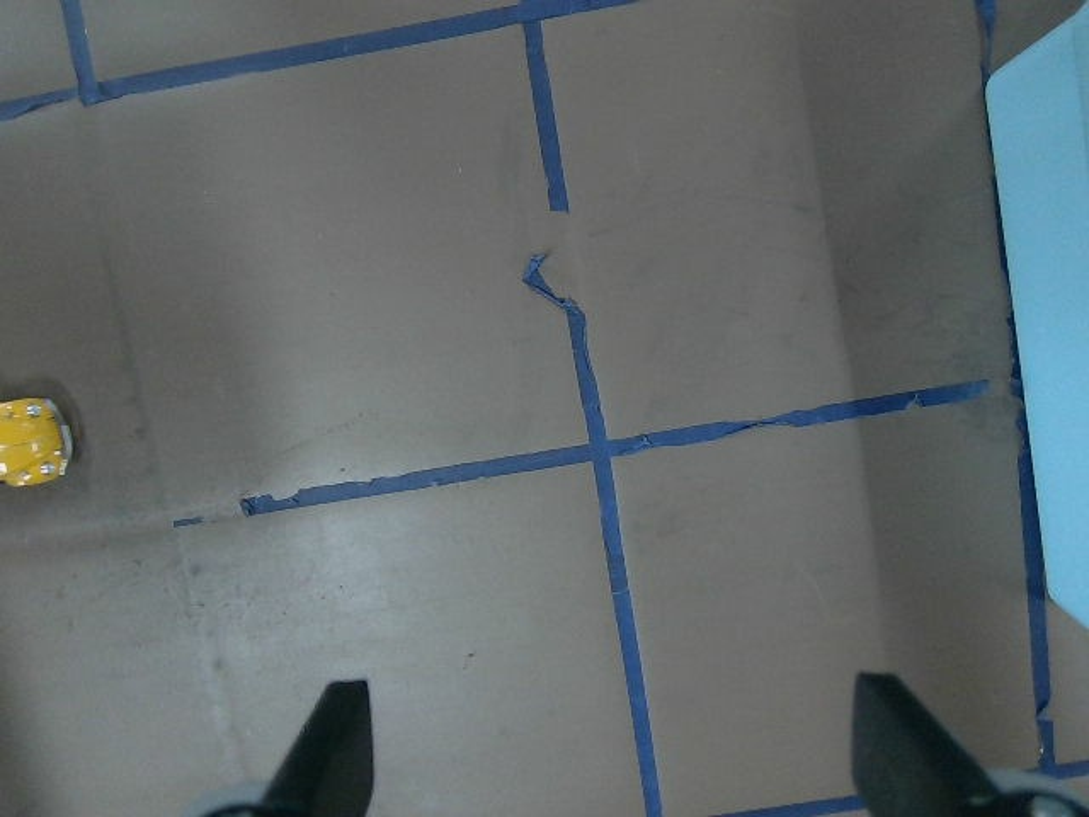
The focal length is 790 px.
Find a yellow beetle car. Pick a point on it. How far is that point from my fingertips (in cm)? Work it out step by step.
Where the fingertips would meet: pixel (607, 699), depth ≈ 16.0 cm
Yellow beetle car: pixel (36, 434), depth ≈ 43.8 cm
Forward = object depth - fingertip depth = 43.8 - 16.0 = 27.8 cm
Right of the fingertips ≈ -30.0 cm
Down from the fingertips ≈ -4.2 cm
Distance = sqrt(forward^2 + right^2 + down^2) = sqrt(27.8^2 + (-30.0)^2 + (-4.2)^2) = 41.1 cm
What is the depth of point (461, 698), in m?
0.472
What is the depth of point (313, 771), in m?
0.114
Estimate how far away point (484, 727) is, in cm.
47.5
